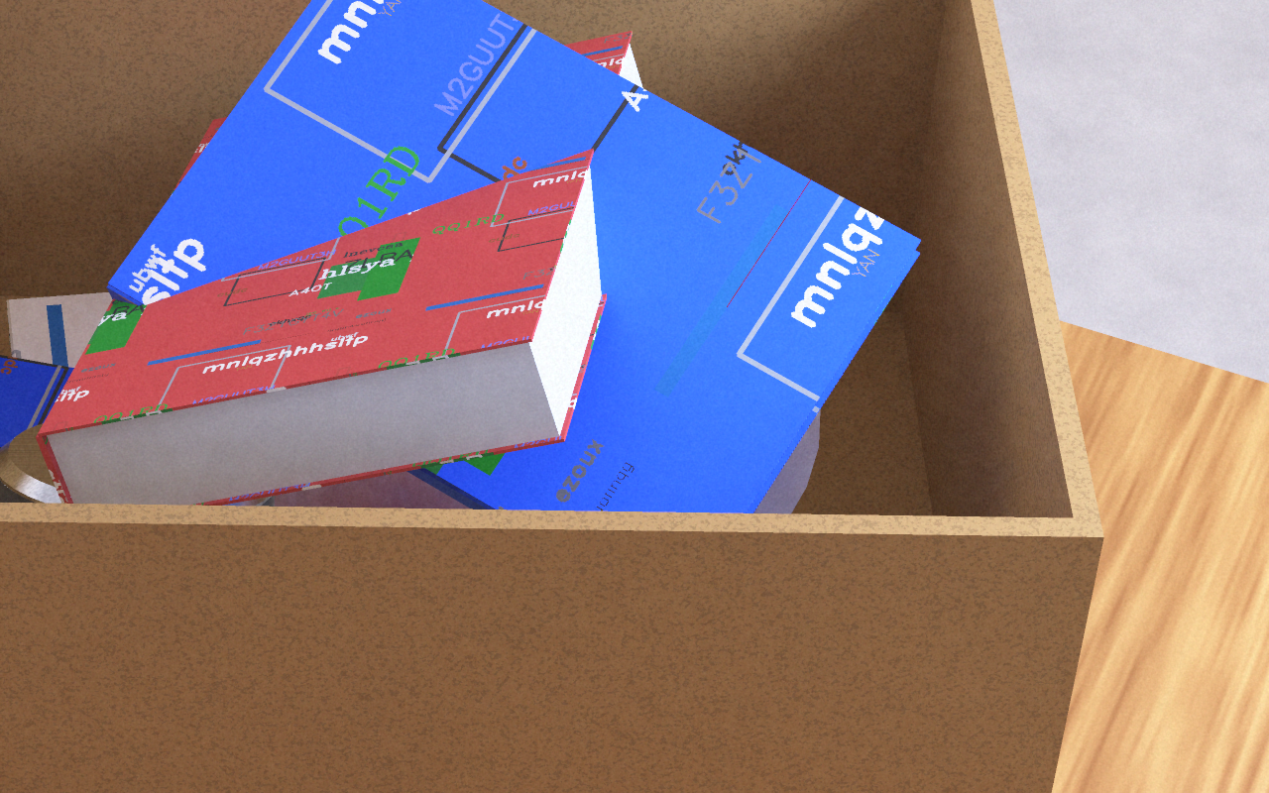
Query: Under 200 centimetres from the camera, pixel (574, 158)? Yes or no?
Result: Yes.
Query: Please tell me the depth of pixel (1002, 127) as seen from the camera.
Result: About 110.5 centimetres.
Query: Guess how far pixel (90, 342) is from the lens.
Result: About 105.7 centimetres.
